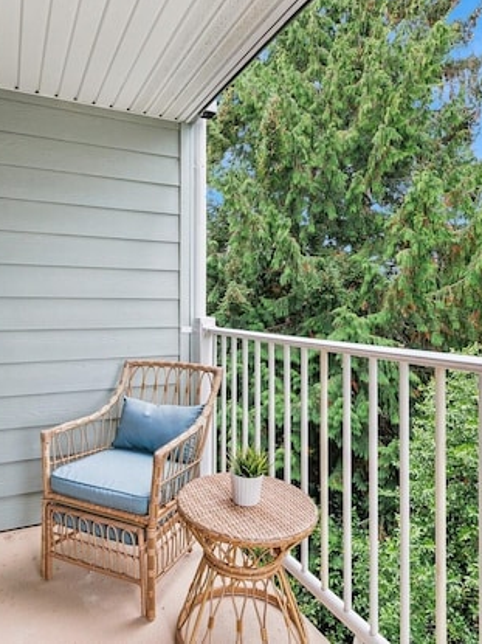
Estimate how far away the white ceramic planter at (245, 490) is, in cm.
147.8
